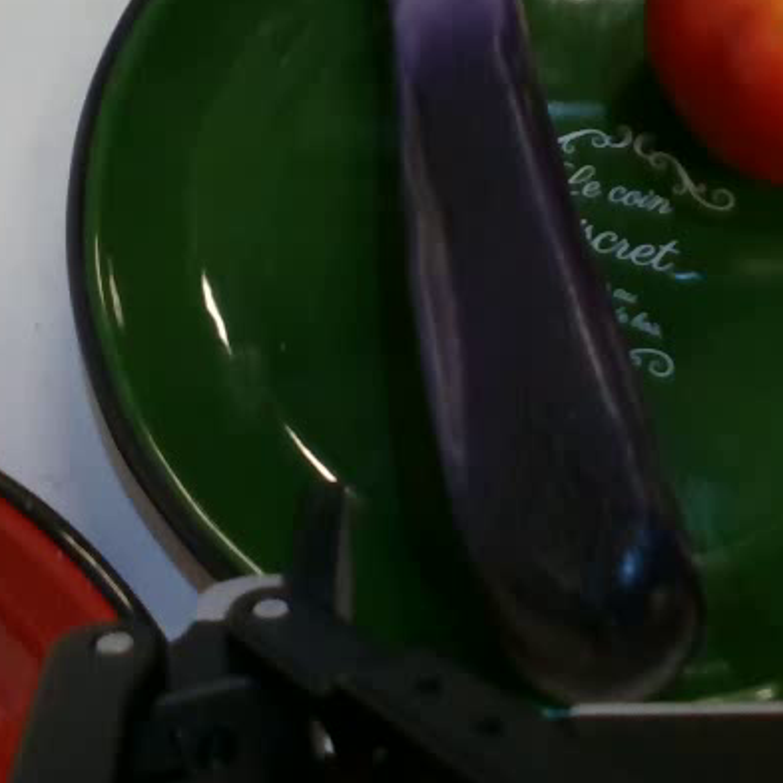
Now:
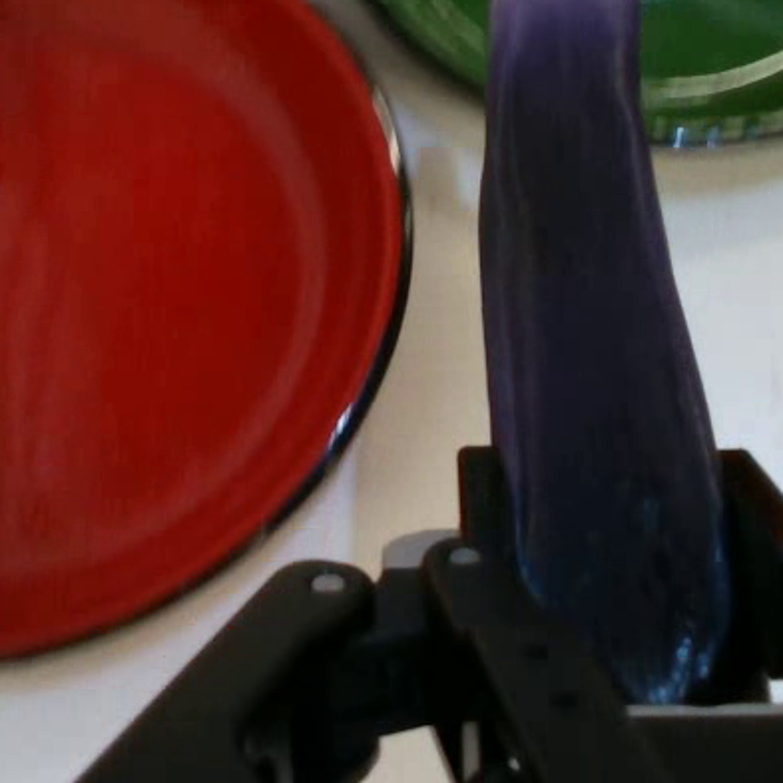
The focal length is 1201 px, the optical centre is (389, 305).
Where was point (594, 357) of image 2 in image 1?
moved
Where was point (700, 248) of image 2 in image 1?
out of view
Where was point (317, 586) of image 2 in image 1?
on the gripper
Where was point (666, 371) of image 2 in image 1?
moved
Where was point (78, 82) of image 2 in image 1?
out of view
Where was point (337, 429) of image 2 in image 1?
out of view
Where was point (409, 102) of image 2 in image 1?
hidden
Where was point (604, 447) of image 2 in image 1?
moved
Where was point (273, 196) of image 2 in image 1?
out of view
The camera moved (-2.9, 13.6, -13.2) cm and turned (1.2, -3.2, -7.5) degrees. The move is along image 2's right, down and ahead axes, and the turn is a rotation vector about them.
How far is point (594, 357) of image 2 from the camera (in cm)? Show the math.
In image 1: it moved, so can't triangulate
Depth by eye ~ 16.4 cm
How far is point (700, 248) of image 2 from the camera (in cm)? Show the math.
In image 1: out of view, so can't triangulate
Depth by eye ~ 37.1 cm
